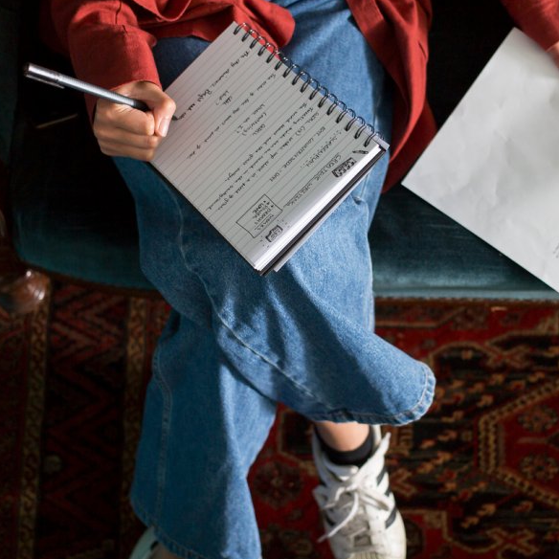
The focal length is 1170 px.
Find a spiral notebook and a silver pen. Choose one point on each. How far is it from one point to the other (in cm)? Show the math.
Spiral notebook: pixel (262, 146), depth: about 116.2 cm
Silver pen: pixel (79, 86), depth: about 110.2 cm
Difference in the image plane: about 17.6 cm
Depth difference = 116.2 - 110.2 = 6.0 cm
Distance = sqrt(difference in the image plane^2 + depth difference^2) = sqrt(17.6^2 + 6.0^2) = 18.6 cm
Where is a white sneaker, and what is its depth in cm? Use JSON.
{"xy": [362, 518], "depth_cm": 153.5}
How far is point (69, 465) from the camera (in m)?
1.661
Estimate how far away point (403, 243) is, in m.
1.389
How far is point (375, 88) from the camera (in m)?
1.371
